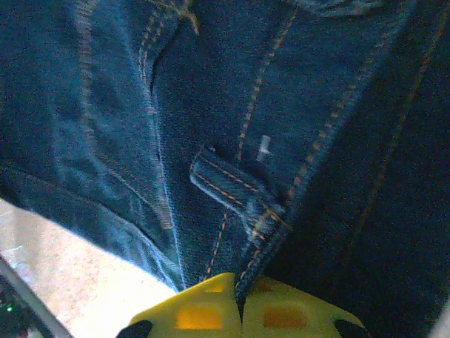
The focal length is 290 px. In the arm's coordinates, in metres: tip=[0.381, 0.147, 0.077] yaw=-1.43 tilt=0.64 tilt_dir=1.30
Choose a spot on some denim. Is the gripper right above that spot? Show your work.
Denim: pixel (223, 111)
Going straight down, the gripper lands at: (275, 260)
Gap right in the picture ~ -0.037 m
Gap up in the picture ~ 0.057 m
Picture right, in the arm's axes = (cos(yaw), sin(yaw)) = (cos(-1.43), sin(-1.43)) = (0.140, -0.990)
Picture up, in the arm's axes = (-sin(yaw), cos(yaw)) = (0.990, 0.140)
Move = gap right * picture right + gap up * picture up = -0.037 * (0.140, -0.990) + 0.057 * (0.990, 0.140) = (0.051, 0.045) m
Goal = tip + move = (0.381, 0.147) + (0.051, 0.045) = (0.432, 0.192) m
Distance to move = sqrt(0.051**2 + 0.045**2) = 0.068 m
Lined up (within 0.02 m)? 0.068 >= 0.02, so no
